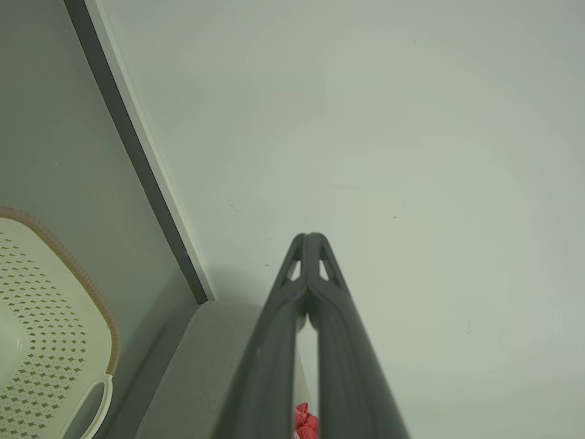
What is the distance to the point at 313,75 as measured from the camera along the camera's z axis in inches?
22.52

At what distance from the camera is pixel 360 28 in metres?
0.52

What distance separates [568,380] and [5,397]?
4.403 ft

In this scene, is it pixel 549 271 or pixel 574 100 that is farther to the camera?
pixel 549 271

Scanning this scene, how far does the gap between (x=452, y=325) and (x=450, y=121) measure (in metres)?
0.55

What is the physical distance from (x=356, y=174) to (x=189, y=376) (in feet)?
1.86

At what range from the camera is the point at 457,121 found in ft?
1.84

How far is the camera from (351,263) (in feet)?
2.49

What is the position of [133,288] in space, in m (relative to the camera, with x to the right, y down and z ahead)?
(-0.390, 0.169, 0.735)

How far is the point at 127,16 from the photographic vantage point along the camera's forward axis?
57.4cm

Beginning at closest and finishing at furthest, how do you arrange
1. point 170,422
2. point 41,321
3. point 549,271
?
1. point 41,321
2. point 170,422
3. point 549,271

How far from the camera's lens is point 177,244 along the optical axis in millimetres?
820

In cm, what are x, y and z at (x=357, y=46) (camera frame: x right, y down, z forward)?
(11.9, -31.4, 53.6)

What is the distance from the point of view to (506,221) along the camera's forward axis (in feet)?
2.07

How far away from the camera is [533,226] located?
0.62 metres

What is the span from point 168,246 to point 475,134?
31.73 inches

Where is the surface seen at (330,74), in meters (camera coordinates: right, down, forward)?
(0.075, -0.274, 0.566)

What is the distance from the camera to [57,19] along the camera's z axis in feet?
1.92

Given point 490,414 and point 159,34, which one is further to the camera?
point 490,414

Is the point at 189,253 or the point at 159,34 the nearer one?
the point at 159,34

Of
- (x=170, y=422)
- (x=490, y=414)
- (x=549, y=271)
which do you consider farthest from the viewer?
(x=490, y=414)

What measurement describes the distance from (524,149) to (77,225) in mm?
909

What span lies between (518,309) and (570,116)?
0.47 m
